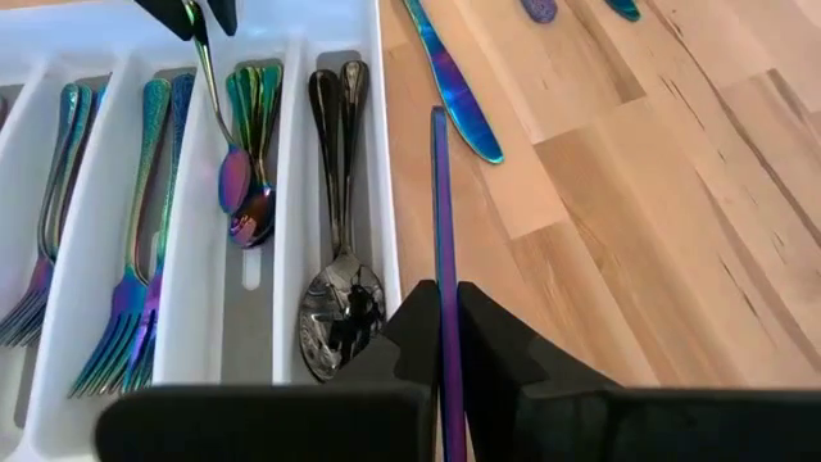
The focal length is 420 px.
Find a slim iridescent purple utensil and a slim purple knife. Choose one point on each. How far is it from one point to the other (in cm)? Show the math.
Slim iridescent purple utensil: pixel (104, 371), depth ≈ 22.4 cm
Slim purple knife: pixel (449, 312), depth ≈ 9.0 cm
Difference in the image plane ≈ 18.3 cm
Depth difference = 22.4 - 9.0 = 13.4 cm
Total distance = √(difference in the image plane² + depth difference²) = √(18.3² + 13.4²) = 22.7 cm
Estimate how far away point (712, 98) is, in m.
0.273
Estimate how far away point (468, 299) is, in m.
0.092
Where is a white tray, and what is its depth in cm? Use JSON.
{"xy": [69, 42], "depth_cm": 28.1}
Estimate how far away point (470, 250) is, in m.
0.253
